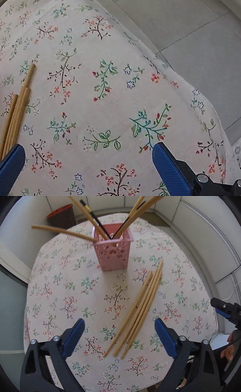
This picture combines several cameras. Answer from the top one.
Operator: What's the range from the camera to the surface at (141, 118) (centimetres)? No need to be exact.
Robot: 17 centimetres from the camera.
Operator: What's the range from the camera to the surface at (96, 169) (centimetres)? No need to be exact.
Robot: 17 centimetres from the camera.
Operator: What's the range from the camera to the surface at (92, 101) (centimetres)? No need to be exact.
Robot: 19 centimetres from the camera.
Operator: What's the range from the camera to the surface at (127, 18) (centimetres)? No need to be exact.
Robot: 54 centimetres from the camera.
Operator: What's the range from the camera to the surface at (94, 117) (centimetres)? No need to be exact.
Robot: 19 centimetres from the camera.
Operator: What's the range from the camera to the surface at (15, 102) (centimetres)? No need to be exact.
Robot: 23 centimetres from the camera.
